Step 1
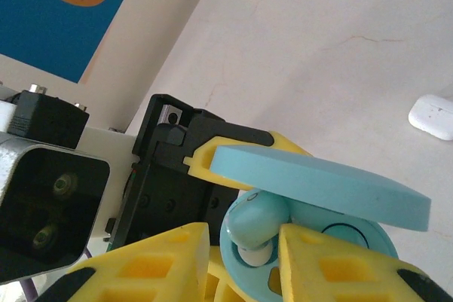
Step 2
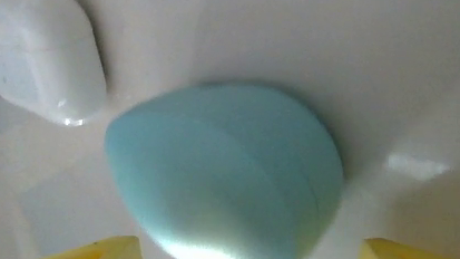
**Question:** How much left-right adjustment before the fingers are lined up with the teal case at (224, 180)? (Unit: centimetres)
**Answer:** 0.5 cm left

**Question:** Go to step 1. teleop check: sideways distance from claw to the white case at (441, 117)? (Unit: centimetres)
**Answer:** 23.2 cm right

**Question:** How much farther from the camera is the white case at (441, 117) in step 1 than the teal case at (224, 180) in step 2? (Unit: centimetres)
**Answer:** 26.5 cm

